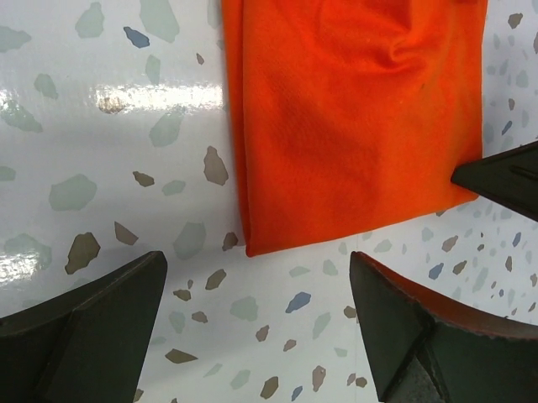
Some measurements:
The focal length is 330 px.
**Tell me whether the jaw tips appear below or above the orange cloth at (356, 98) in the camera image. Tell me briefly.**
In the camera image, the jaw tips are below the orange cloth at (356, 98).

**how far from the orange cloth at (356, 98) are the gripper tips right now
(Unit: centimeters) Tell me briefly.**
Measured at the fingertips, my distance to the orange cloth at (356, 98) is 9 cm.

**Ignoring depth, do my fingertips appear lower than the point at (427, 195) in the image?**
Yes.

